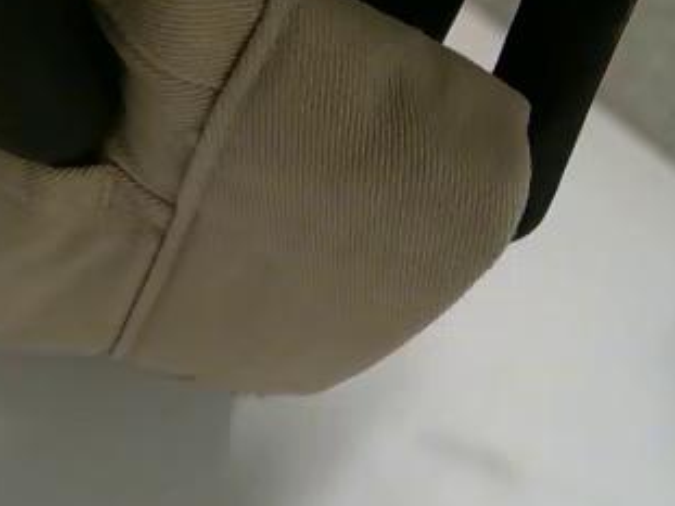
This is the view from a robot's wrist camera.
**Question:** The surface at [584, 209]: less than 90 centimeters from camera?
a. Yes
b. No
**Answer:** a

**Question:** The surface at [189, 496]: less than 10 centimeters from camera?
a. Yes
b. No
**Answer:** b

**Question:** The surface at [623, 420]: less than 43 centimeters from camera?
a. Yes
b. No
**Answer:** a

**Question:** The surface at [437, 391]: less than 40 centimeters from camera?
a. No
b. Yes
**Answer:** b

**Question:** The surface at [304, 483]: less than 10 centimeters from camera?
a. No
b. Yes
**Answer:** a

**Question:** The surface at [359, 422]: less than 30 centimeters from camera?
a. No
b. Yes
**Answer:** b

